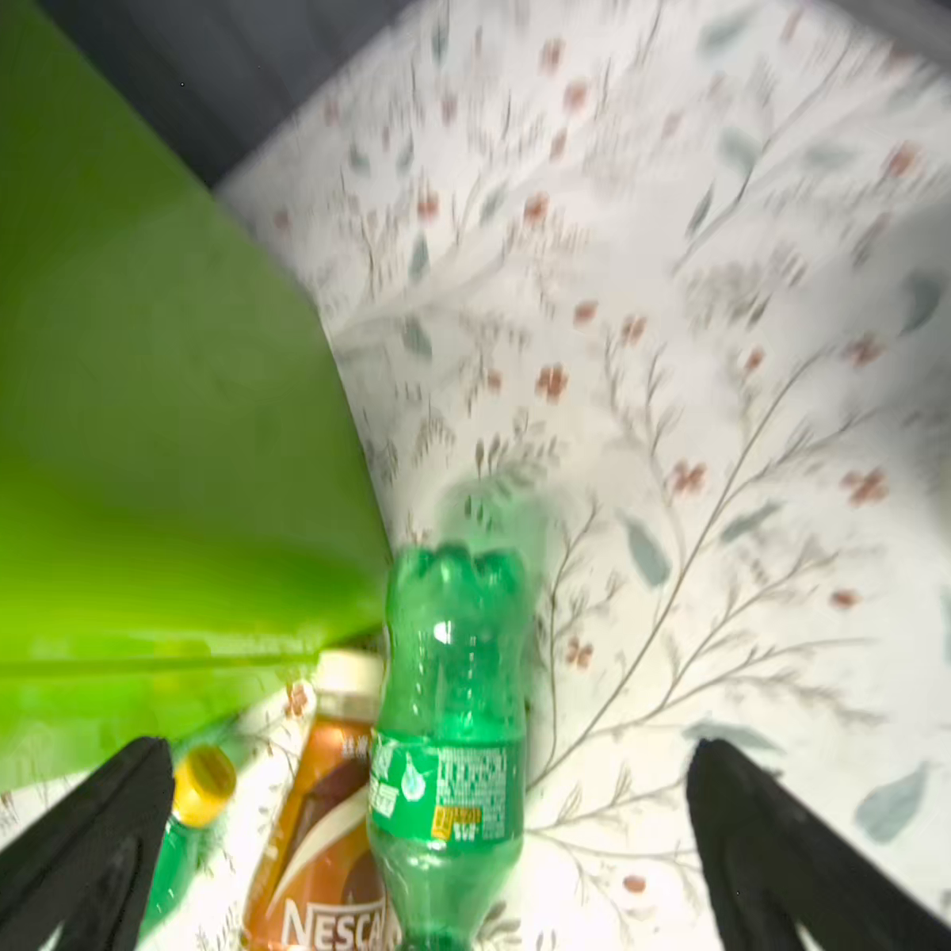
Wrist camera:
How far does the TCP still need to travel forward to reach the level of the green bottle near (450,741), in centimetres?
Answer: Approx. 6.6 cm.
teleop check: sideways distance from claw to the green bottle near (450,741), in centimetres?
Answer: 0.9 cm right.
